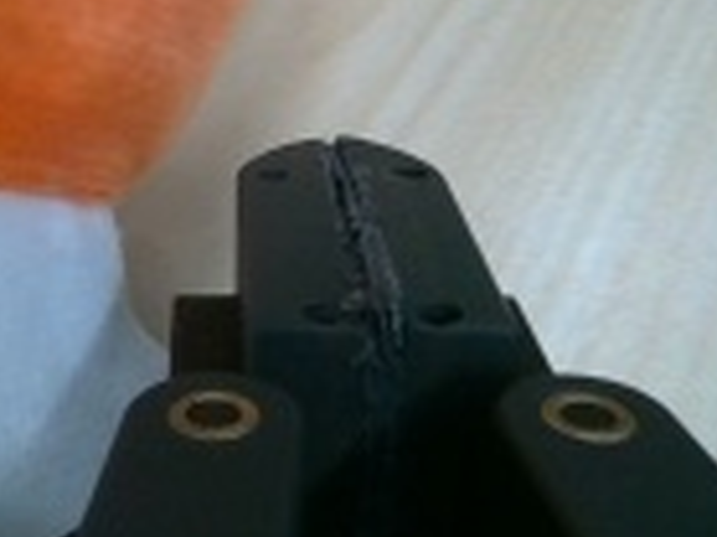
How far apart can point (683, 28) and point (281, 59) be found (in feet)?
0.197

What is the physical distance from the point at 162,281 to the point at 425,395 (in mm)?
55

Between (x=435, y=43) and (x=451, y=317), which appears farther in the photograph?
(x=435, y=43)

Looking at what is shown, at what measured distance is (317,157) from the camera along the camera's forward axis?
114mm

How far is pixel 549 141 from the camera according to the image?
15.2cm

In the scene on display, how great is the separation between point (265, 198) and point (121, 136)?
16 millimetres

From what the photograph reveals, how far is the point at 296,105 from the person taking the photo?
142mm

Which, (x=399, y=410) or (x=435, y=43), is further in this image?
(x=435, y=43)

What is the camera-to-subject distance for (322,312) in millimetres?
84

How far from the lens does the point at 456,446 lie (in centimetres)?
8.3

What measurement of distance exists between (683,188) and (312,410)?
0.298 ft

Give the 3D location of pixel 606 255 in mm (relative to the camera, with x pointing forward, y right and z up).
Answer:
(150, 32, 2)

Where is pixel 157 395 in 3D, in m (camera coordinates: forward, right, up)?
(0.075, -0.014, -0.008)

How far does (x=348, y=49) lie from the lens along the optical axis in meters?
0.146

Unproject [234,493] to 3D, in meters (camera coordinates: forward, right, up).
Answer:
(0.066, -0.007, -0.013)

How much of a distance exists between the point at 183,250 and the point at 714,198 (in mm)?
74

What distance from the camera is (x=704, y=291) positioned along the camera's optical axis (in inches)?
6.03

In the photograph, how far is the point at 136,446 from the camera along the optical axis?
0.069m

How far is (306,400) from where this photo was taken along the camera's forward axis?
3.19 inches
